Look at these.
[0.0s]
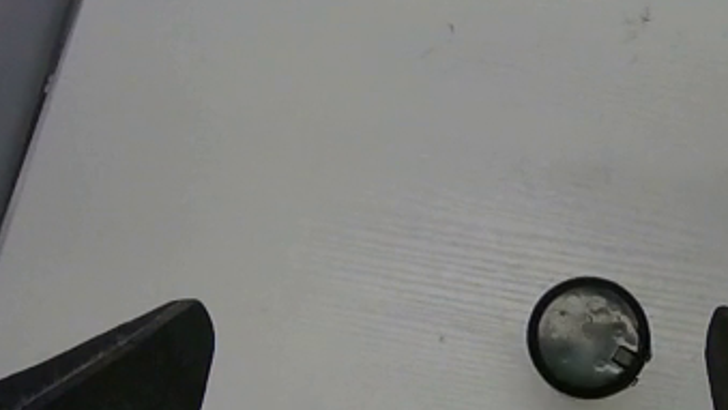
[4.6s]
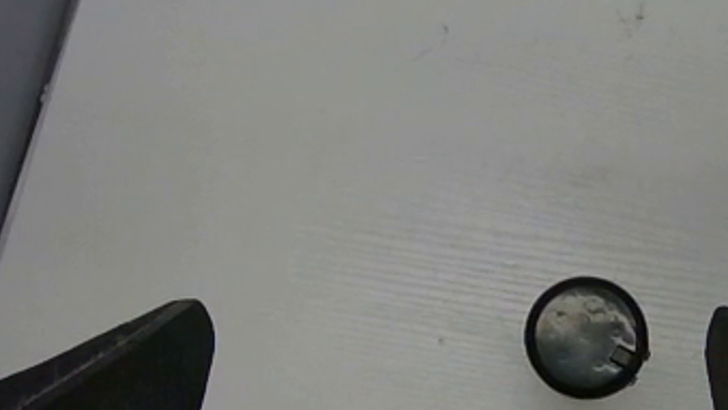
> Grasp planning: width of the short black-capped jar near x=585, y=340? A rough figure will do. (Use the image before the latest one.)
About 4 centimeters, judging by the image.
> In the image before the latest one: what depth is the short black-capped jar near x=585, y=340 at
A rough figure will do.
27 centimeters.
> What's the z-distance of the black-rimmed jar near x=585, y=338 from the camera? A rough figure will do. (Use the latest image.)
Estimated at 27 centimeters.
